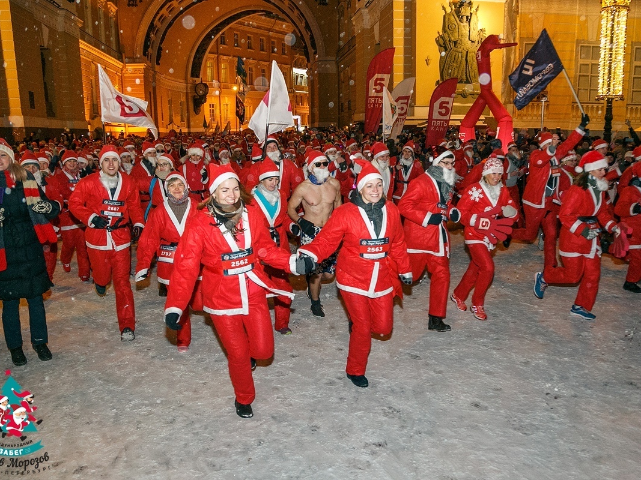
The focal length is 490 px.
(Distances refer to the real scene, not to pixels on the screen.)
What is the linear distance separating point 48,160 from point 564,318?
10.4 m

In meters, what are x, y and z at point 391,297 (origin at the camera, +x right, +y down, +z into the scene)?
(0.67, 0.54, 4.54)

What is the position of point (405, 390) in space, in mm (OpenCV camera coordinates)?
(779, 1384, 4472)

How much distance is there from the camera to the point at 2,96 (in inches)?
892

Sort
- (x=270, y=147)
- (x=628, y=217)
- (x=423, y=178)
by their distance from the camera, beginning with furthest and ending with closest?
(x=270, y=147)
(x=628, y=217)
(x=423, y=178)

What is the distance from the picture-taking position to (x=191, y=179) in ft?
32.4

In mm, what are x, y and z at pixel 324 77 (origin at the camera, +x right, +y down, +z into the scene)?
(388, -15029, 44843)

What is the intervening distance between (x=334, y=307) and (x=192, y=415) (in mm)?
3085

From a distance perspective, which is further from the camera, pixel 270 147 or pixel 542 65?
pixel 542 65

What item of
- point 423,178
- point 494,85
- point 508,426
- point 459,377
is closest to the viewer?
point 508,426

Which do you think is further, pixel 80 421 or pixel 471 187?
pixel 471 187

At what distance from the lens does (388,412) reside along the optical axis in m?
4.11

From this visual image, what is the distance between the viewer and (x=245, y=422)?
158 inches

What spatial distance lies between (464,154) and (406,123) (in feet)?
30.7

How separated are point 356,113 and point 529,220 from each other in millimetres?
23953

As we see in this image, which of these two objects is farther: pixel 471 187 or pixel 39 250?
pixel 471 187

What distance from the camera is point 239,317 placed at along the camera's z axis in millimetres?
3927

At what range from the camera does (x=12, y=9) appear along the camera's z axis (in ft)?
73.7

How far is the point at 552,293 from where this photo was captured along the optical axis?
286 inches

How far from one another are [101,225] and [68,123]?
2771 centimetres

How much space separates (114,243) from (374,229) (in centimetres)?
321

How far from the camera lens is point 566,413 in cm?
399

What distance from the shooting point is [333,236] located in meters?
4.39
